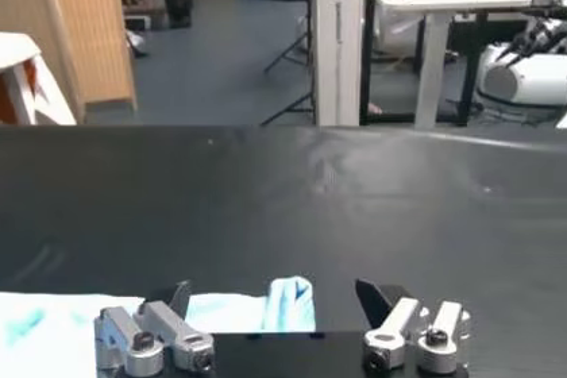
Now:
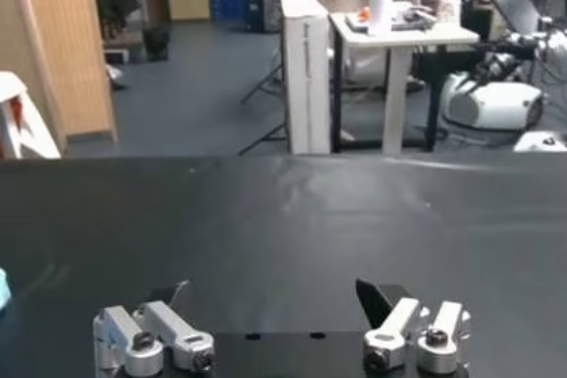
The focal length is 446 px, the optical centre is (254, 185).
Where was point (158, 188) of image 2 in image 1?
[172, 161]
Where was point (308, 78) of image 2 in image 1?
[339, 45]
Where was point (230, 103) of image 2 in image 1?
[253, 72]
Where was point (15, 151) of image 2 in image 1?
[29, 118]
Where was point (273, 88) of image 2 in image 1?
[298, 57]
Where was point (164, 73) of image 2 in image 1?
[186, 41]
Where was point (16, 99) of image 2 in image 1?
[30, 62]
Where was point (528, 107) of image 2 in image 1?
out of view
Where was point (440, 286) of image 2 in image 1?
[512, 294]
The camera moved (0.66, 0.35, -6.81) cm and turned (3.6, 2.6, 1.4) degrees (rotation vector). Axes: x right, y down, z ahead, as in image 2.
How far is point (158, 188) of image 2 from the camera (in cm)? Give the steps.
Same point in image 1: (172, 161)
Lens distortion: small
Without the rotation = (172, 161) rotated by (-3.6, -2.6, -1.4) degrees = (151, 191)
Disparity in x = 151 - 158 = -7 px, too small to triangulate
Estimated depth: about 54.3 cm
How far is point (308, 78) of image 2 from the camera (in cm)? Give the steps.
Same point in image 1: (339, 45)
Lens distortion: small
Without the rotation = (339, 45) rotated by (-3.6, -2.6, -1.4) degrees = (314, 74)
Disparity in x = 314 - 308 = 6 px, too small to triangulate
Estimated depth: about 125.0 cm
